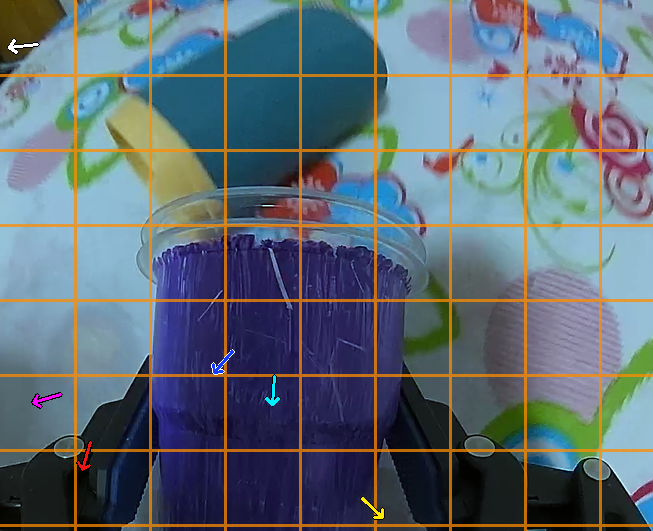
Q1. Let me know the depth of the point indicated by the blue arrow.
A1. 7.4 centimetres.

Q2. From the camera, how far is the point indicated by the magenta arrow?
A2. 13.8 centimetres.

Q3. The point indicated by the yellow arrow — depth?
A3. 11.3 centimetres.

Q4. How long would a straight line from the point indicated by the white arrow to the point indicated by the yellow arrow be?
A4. 107.0 centimetres.

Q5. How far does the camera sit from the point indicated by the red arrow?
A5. 6.4 centimetres.

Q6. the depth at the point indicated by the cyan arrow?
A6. 7.3 centimetres.

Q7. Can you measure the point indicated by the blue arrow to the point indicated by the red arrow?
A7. 3.4 centimetres.

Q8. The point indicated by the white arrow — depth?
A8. 65.4 centimetres.

